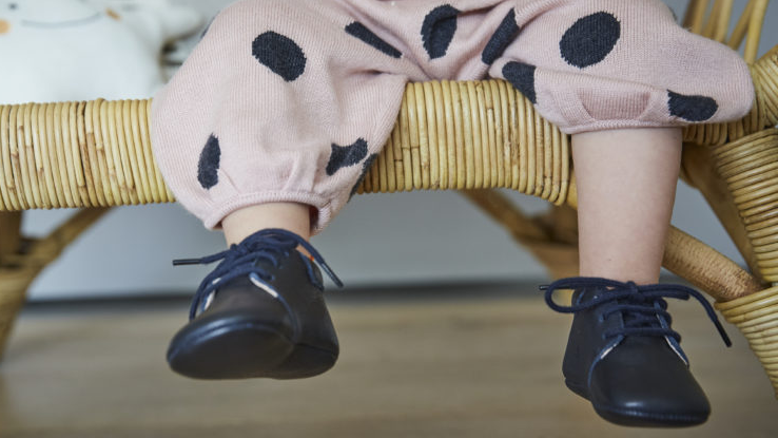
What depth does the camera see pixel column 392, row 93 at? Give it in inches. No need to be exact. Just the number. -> 35
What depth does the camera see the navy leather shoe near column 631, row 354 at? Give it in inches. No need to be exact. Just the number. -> 32
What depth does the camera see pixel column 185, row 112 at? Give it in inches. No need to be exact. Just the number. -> 35
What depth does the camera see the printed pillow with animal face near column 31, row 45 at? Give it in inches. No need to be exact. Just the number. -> 43
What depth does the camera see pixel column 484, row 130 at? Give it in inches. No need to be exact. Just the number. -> 36
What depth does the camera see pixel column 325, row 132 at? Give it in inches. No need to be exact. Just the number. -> 34
